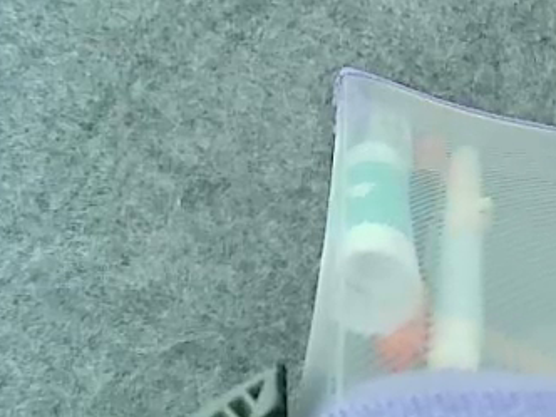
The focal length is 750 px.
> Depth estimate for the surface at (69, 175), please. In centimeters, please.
26.1 centimeters.
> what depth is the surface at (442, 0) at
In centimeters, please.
29.6 centimeters.
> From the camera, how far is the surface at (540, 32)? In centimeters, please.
30.4 centimeters.
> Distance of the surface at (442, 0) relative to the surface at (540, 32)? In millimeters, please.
43 millimeters.
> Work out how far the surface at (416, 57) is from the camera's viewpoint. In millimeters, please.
291 millimeters.
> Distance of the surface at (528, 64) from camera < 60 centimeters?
Yes.
